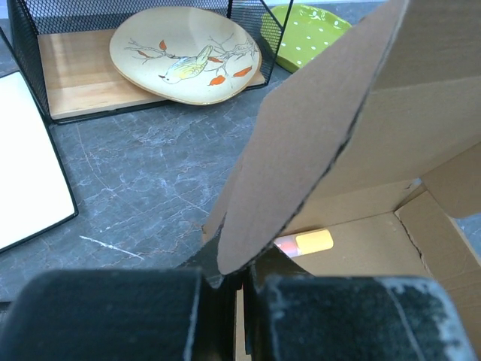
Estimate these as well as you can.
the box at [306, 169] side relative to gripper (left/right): Right
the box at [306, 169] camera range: 0.062 metres
